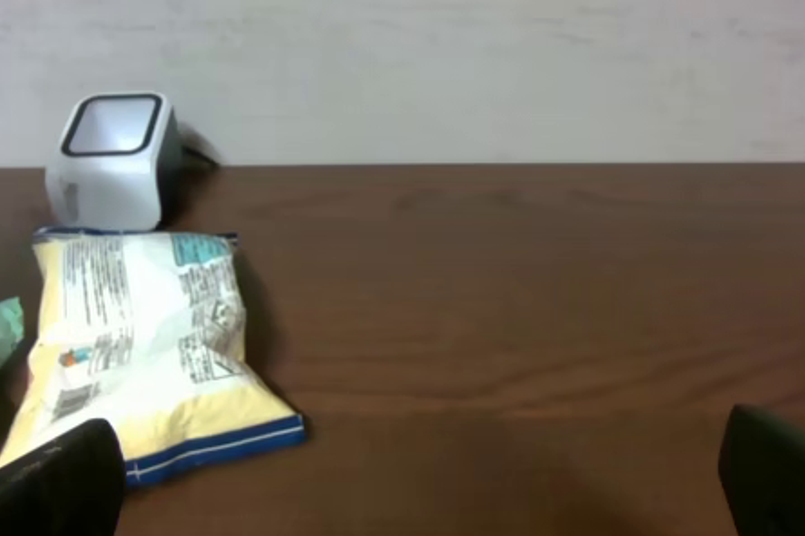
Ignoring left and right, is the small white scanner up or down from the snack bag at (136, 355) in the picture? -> up
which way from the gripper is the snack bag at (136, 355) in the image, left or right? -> left
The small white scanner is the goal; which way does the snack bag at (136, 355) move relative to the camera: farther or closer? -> farther
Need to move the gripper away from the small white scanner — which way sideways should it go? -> right
